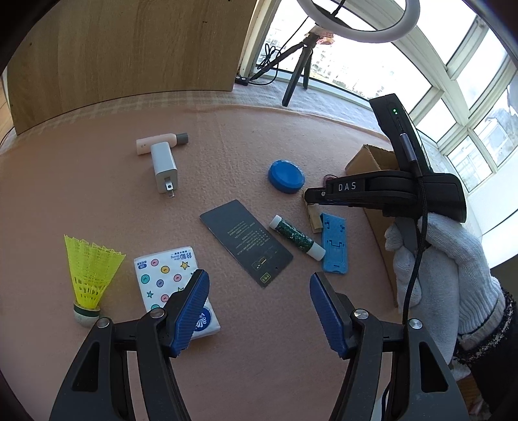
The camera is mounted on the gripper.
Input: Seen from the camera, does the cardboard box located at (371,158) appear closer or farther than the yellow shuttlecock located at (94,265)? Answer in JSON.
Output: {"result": "farther"}
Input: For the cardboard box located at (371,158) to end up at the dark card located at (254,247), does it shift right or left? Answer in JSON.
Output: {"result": "left"}
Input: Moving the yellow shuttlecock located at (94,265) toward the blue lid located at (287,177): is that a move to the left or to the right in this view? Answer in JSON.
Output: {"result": "right"}
